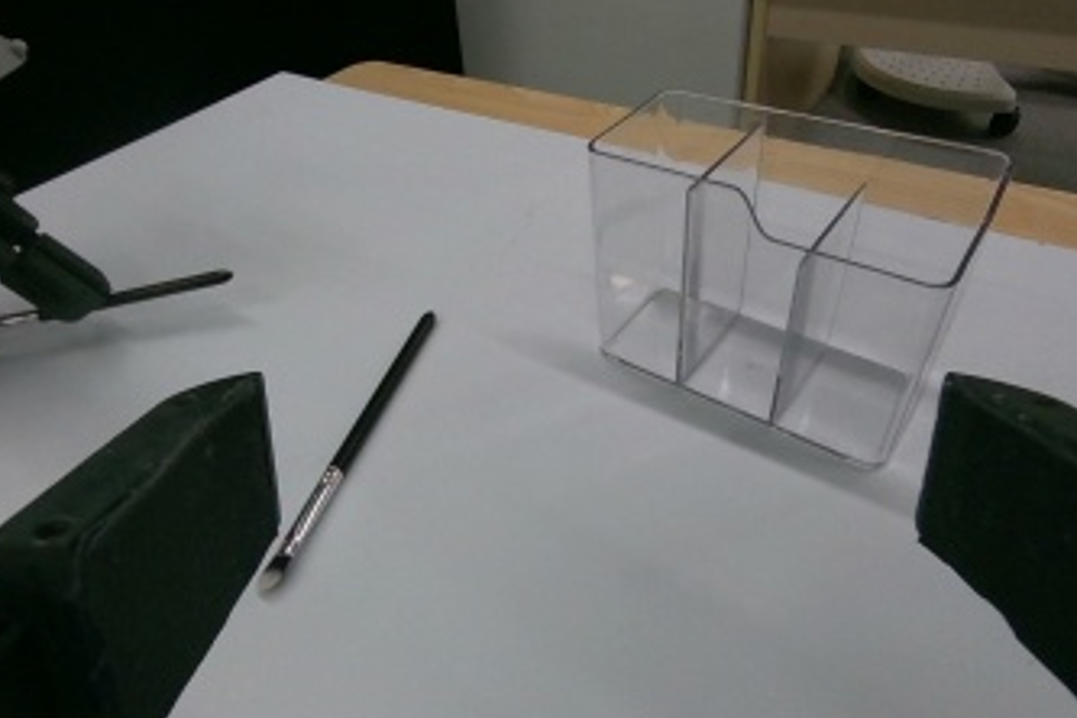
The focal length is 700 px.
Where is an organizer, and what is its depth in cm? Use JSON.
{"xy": [813, 337], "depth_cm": 23.9}
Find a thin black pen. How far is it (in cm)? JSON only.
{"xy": [363, 425], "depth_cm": 29.6}
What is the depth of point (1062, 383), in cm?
28.2
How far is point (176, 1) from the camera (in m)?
1.110
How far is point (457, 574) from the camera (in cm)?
24.5
